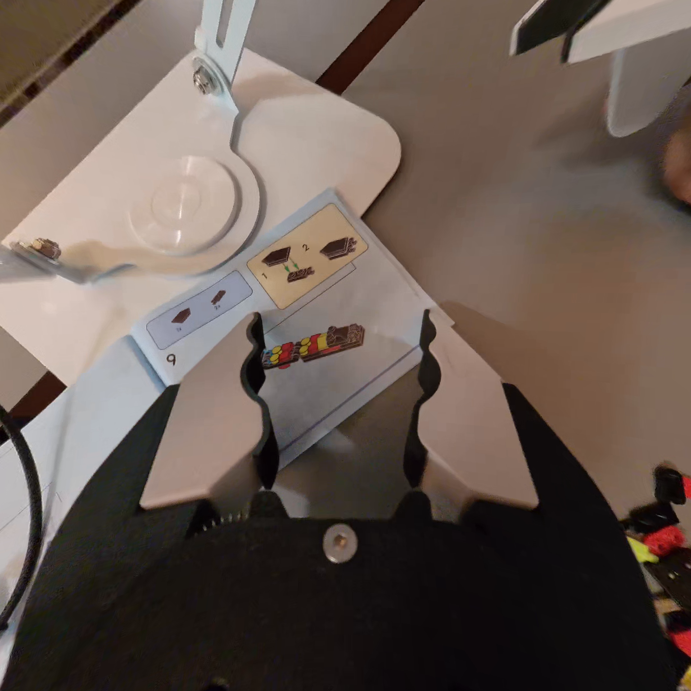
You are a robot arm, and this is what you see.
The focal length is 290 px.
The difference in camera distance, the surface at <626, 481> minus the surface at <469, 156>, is -0.04 m.
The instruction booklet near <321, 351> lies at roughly 0.15 m from the camera.
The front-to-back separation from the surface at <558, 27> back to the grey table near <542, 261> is 0.07 m.
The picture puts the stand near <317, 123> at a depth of 0.18 m.
